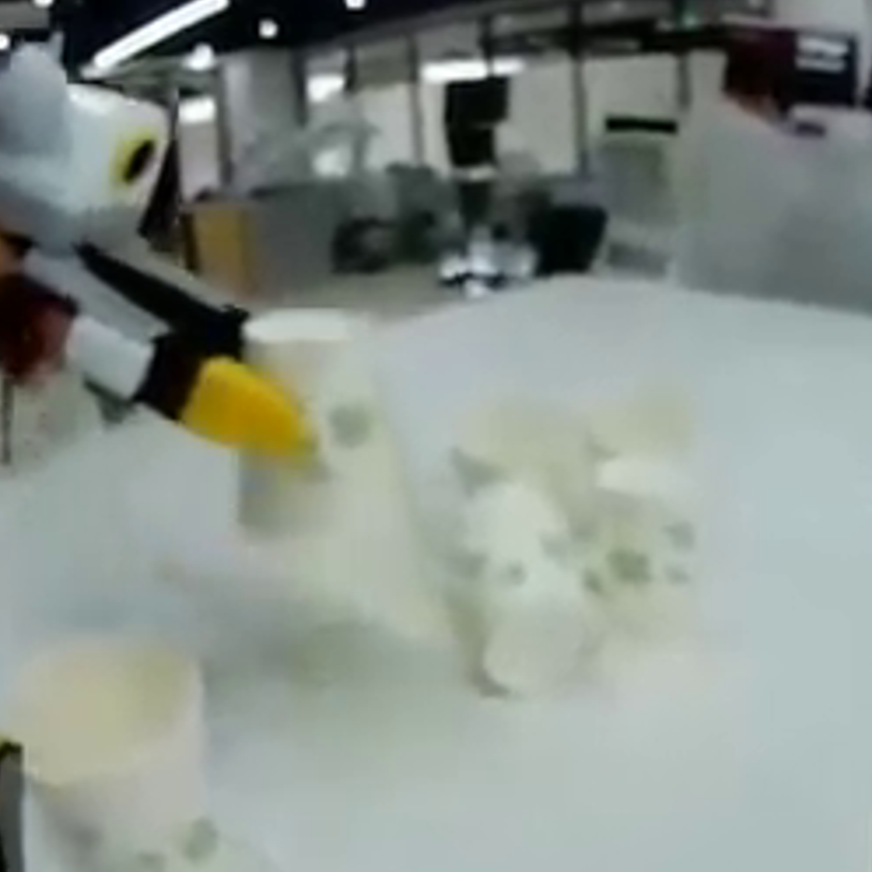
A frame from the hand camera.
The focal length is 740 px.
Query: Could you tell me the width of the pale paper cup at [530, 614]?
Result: ~5.6 cm
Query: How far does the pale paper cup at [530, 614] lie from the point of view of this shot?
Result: ~31.7 cm
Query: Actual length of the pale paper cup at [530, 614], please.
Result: ~10.4 cm
